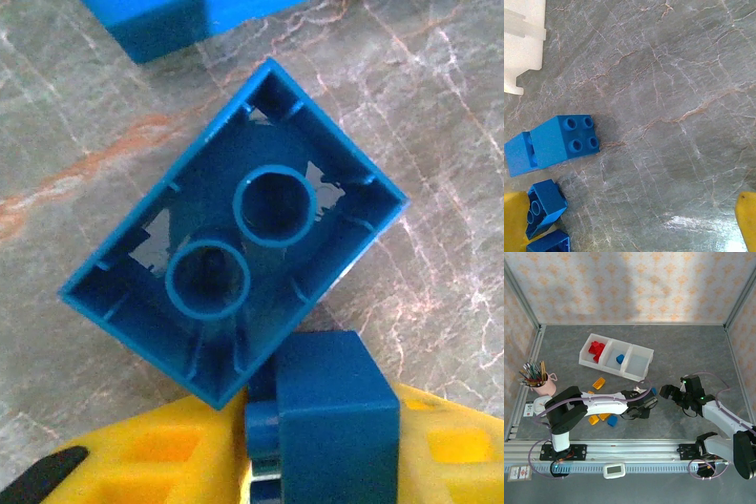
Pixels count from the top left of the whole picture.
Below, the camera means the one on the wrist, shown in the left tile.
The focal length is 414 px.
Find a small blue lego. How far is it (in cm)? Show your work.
Location: (334, 409)
Opposite edges: (246, 417), (398, 417)
Size in pixels = 398 - 246 = 152 px
True size ≈ 2.4 cm
Depth = focal length * true size / size in pixels = 414 * 2.4 / 152 = 6.5 cm
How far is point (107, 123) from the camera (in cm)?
7.9
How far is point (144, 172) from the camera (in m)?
0.08
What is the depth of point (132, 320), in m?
0.07
